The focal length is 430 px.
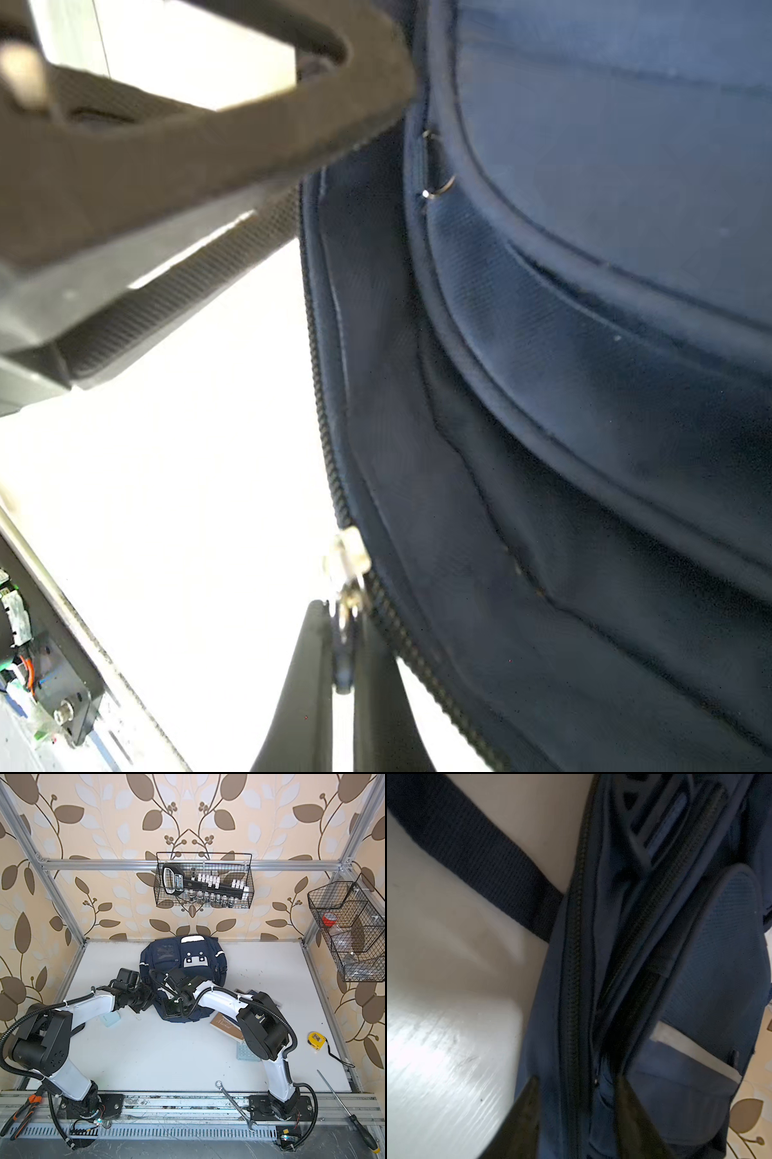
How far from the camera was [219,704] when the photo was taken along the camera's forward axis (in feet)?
0.757

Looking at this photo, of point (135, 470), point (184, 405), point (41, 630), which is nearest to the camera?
point (184, 405)

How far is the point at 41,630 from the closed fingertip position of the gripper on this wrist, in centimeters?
32.1

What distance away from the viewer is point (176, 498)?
21.8 centimetres

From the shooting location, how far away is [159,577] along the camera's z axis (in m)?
0.235

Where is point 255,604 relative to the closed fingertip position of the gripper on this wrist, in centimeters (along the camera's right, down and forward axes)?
(-5.3, 5.1, 11.1)

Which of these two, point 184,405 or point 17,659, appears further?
point 17,659

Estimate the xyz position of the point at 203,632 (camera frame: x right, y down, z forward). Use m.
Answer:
(-0.099, 0.125, 0.226)

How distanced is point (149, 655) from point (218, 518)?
119 mm

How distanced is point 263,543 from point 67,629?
213 mm

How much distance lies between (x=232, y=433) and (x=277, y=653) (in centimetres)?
10.2

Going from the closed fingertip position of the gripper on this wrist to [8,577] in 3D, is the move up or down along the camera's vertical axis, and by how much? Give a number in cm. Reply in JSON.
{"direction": "down", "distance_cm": 8.5}

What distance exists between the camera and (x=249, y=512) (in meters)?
0.197

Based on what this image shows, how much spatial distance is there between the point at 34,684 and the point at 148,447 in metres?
0.229

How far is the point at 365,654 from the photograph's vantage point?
0.075 m

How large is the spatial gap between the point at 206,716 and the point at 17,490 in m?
0.207

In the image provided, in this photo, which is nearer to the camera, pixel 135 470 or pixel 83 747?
pixel 135 470

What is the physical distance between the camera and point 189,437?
0.206m

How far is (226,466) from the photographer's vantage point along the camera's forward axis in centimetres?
19.8

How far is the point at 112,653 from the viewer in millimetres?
270

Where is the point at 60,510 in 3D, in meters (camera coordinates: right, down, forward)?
(-0.220, 0.079, 0.270)

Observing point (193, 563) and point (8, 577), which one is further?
point (8, 577)

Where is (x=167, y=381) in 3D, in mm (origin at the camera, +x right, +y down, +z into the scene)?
(-110, -2, 205)

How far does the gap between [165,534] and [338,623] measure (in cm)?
18.6

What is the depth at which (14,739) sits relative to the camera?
1.011ft

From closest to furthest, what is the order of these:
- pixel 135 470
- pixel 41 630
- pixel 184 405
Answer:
pixel 184 405, pixel 135 470, pixel 41 630
